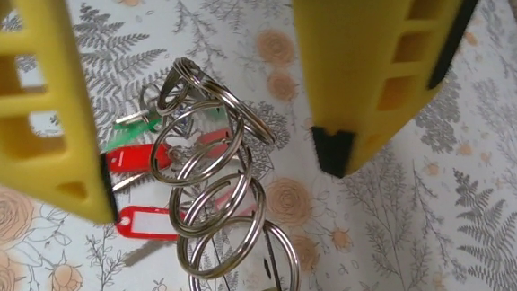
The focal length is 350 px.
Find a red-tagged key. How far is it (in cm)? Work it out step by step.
Position in the image: (141, 223)
Edges: (146, 239), (149, 207)
Span in pixels = √((149 - 146)² + (239 - 207)²) = 32 px
Physical span ≈ 2.1 cm
Distance from the camera = focal length × physical span / span in pixels = 350 × 2.1 / 32 = 23.0 cm
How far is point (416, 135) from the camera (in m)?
0.354
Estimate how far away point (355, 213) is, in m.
0.301
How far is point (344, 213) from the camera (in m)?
0.297
